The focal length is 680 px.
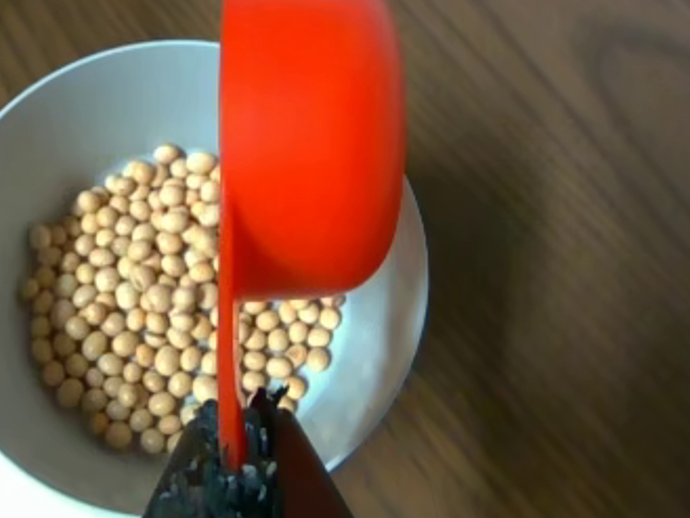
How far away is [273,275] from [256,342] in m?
0.089

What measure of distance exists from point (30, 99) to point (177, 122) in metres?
0.045

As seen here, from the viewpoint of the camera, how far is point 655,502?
24.7 cm

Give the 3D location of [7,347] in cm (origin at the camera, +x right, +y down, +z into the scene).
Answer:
(-9.1, 2.4, 17.2)

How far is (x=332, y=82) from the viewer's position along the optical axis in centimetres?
10.2

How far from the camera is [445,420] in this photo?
0.243m

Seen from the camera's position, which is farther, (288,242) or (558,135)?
(558,135)

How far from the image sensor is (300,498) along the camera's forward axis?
0.070 metres

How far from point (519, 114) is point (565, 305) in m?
0.079

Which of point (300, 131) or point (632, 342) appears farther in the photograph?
point (632, 342)

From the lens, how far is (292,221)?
10.3cm

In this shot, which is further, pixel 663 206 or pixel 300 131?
pixel 663 206

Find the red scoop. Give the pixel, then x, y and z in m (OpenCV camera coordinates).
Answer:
[307, 124], at (-0.006, -0.020, 0.101)

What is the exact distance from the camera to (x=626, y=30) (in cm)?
31.1

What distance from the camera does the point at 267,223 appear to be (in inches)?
4.00

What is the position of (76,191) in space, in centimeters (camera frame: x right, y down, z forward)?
(-8.0, -2.0, 19.3)

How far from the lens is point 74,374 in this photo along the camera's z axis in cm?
18.1

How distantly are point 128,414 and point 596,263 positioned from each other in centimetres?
18.1
